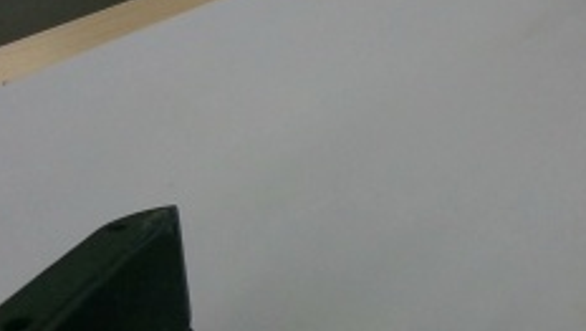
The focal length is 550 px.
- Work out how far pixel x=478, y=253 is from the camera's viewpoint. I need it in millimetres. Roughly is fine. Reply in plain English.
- 225 mm or so.
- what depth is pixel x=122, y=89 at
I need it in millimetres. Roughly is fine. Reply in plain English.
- Its depth is about 352 mm.
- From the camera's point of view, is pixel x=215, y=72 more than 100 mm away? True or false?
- true
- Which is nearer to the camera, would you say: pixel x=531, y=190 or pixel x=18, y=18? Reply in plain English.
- It looks like pixel x=531, y=190 is nearer.
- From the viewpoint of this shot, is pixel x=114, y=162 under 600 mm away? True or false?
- true
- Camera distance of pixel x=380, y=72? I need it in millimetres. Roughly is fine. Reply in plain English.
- About 335 mm from the camera.
